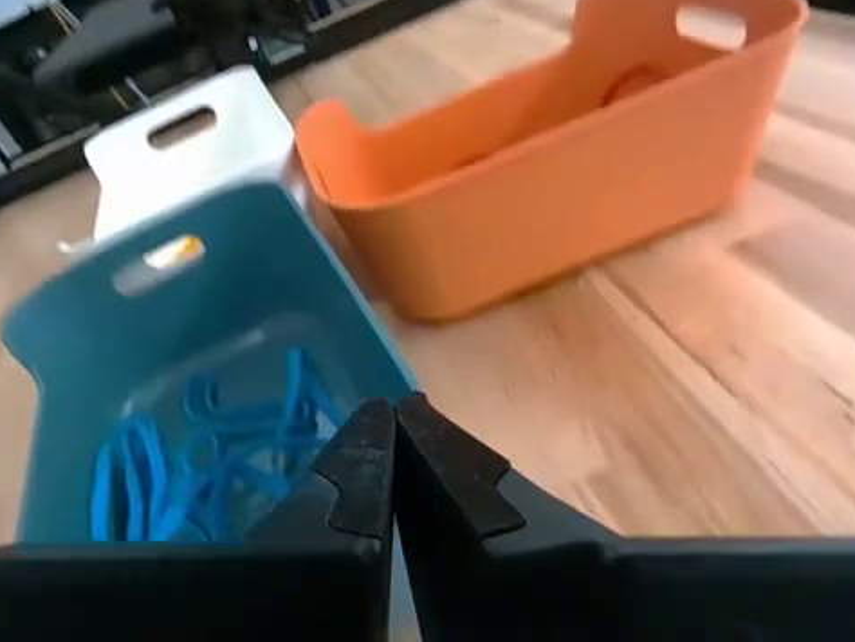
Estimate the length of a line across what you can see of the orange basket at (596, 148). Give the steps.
True span ≈ 18.0 cm
Edges: (342, 228), (793, 43)
Span in the image = √((793 − 342)² + (228 − 43)²) = 487 px
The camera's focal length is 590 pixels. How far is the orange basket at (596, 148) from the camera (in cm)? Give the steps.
Depth = focal length × true span / span in the image = 590 × 18.0 / 487 = 21.8 cm
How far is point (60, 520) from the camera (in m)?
0.228
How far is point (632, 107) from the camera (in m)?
0.214
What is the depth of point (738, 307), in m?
0.232
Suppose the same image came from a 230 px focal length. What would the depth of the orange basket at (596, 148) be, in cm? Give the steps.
Depth = focal length × true span / span in the image = 230 × 18.0 / 487 = 8.5 cm
